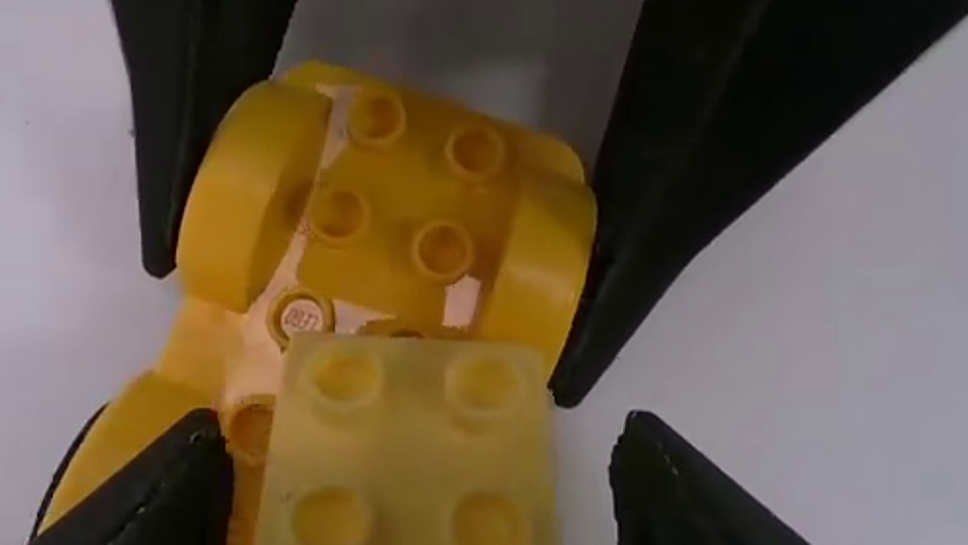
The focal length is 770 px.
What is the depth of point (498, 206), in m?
0.110
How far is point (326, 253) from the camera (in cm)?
11.1
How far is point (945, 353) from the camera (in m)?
0.131
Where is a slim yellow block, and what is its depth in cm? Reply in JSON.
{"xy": [408, 526], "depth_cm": 8.5}
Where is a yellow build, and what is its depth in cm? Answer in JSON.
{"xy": [361, 206], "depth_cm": 11.2}
